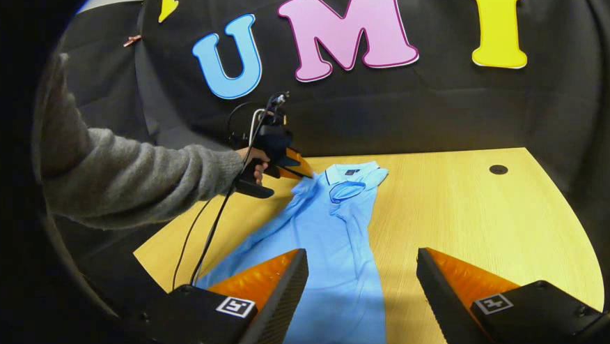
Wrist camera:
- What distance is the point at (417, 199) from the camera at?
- Maybe 17.9 in.
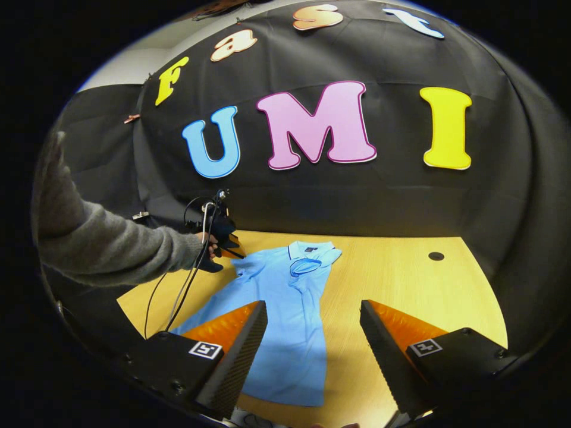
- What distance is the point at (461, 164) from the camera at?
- Maybe 15.3 in.
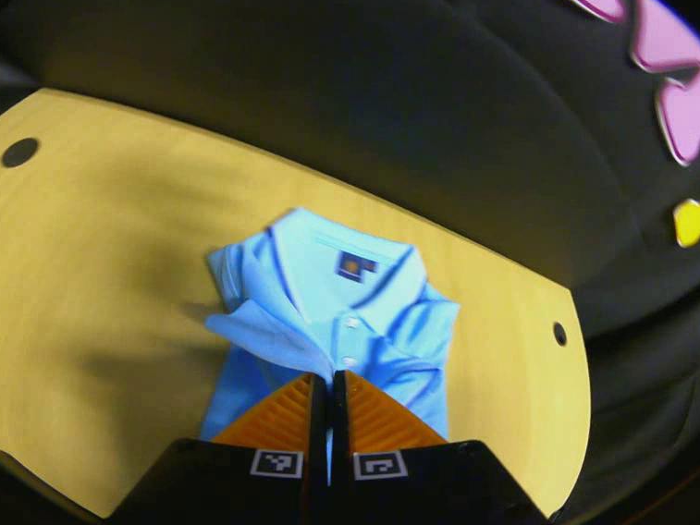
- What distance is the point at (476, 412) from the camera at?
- Maybe 9.6 in.
